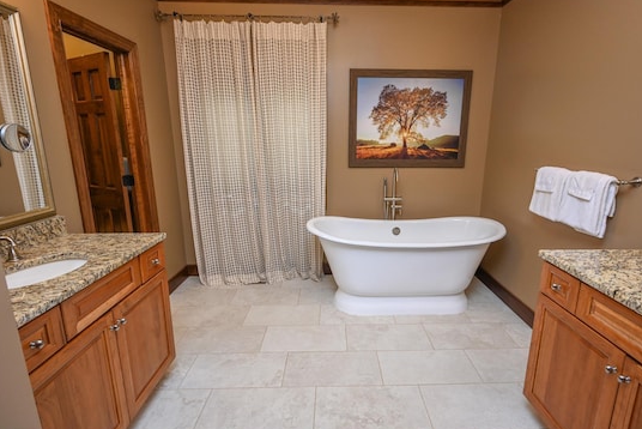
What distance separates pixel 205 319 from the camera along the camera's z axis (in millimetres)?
2545

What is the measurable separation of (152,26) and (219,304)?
7.90ft

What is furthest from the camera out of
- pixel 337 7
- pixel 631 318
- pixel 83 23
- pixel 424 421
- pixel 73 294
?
pixel 337 7

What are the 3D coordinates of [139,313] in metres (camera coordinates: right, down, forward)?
(-0.86, 0.47, 1.57)

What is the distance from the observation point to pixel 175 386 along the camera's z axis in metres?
1.88

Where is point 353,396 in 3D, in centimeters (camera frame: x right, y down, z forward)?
(19, 99, 175)

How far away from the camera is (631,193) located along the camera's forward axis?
149cm

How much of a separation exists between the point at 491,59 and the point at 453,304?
2.24m

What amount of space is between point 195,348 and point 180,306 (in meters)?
0.66

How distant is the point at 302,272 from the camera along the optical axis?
3.17 metres

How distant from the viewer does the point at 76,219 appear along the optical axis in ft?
6.17

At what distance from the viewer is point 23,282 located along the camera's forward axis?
1387 millimetres

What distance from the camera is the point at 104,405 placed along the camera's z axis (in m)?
1.34

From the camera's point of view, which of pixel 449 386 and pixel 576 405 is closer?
pixel 576 405

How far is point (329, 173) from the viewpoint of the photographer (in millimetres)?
3029

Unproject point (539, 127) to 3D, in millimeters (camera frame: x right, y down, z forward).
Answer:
(1600, -637, 2152)

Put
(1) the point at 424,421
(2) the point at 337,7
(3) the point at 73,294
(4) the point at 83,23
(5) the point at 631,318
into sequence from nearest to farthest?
(5) the point at 631,318 < (3) the point at 73,294 < (1) the point at 424,421 < (4) the point at 83,23 < (2) the point at 337,7

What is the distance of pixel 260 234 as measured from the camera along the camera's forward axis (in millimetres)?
3073

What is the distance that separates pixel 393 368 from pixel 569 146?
179cm

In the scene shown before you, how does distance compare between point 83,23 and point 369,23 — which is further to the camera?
point 369,23

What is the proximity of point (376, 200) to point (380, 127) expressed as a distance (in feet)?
2.33

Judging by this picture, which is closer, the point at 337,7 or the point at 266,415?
the point at 266,415

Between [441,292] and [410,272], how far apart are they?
0.37 meters
